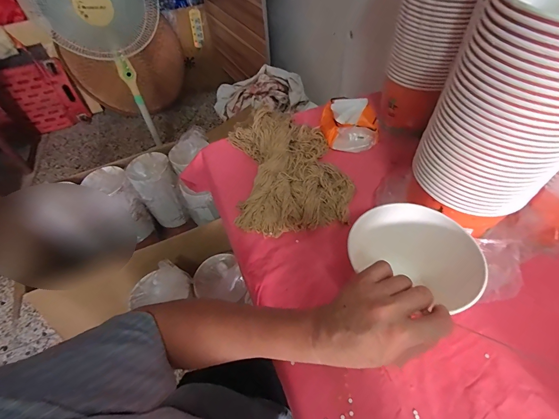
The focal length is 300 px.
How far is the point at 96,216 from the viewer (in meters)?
1.177

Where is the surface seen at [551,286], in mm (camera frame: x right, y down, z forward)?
(430, 122, 471)

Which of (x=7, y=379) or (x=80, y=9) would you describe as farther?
(x=80, y=9)

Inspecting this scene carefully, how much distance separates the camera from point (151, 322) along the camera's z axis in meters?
0.379

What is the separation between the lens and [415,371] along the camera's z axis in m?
0.418

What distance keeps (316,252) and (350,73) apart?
0.865 m

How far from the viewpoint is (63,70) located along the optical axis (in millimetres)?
1983

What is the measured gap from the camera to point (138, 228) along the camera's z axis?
1.311 metres

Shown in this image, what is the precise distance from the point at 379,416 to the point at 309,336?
0.551ft

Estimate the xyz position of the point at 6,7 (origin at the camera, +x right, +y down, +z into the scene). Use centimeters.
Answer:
(-170.1, -126.0, 185.1)

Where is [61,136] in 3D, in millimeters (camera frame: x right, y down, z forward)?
(-1569, -524, 2136)

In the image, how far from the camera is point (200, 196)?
42.61 inches

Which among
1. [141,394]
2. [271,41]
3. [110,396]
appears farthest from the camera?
[271,41]

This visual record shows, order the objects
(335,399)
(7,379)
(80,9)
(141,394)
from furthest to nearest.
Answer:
(80,9) → (335,399) → (141,394) → (7,379)

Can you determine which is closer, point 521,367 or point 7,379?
point 7,379

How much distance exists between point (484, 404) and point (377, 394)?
5.36 inches

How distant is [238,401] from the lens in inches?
22.90

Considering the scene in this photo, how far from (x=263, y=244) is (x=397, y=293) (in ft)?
0.972

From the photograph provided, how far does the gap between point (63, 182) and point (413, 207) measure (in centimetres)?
129.0

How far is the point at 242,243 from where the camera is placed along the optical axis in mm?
569

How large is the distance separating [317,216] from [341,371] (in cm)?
26.0

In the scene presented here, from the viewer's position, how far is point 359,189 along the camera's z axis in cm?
81.4
